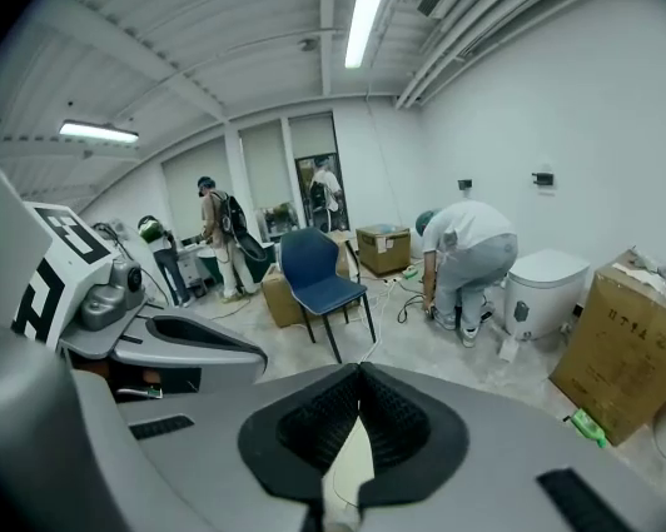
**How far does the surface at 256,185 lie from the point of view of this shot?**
11.1 feet

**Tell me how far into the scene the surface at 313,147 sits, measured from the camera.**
10.2 feet

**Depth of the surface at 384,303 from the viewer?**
5.8 feet

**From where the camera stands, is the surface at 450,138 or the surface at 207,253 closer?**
the surface at 450,138

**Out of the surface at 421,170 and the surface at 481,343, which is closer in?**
the surface at 481,343

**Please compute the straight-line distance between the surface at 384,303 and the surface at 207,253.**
9.7 feet

